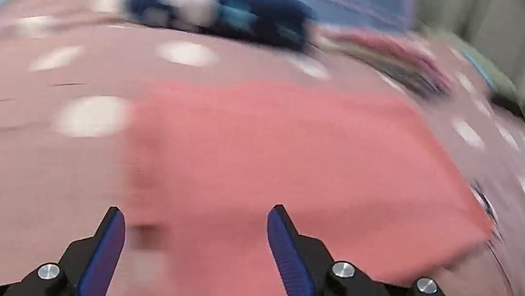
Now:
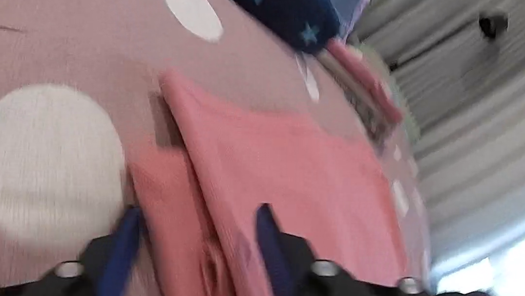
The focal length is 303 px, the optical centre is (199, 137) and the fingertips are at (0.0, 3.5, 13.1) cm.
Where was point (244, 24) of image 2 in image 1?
[239, 50]
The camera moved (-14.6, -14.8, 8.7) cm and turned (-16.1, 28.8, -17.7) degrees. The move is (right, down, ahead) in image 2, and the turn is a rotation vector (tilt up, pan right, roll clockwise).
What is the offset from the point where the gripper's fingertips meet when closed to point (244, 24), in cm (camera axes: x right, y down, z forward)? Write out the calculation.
Same point in image 1: (239, 50)
Lens distortion: small
Without the rotation = (239, 50) rotated by (16.1, -28.8, 17.7) degrees = (123, -65)
Parallax in x = 123 - 244 = -121 px
Pixels from centre = 123 - 199 = -76 px
Depth = (focal length · move right - pixels from centre · move ahead) / parallax = (303 · (-14.6) - (-76) · 8.7) / (-121) = (-4423.8 - (-661.2)) / (-121) = -3762.6 / (-121) = 31.1 cm
Right of the camera ≈ 4.9 cm
Down from the camera ≈ -12.3 cm
From the fingertips = (right, down, depth) - fingertips = (4.9, -12.3, 31.1) - (0.0, 3.5, 13.1) = (4.9, -15.8, 18.0) cm
Between the fingers? no
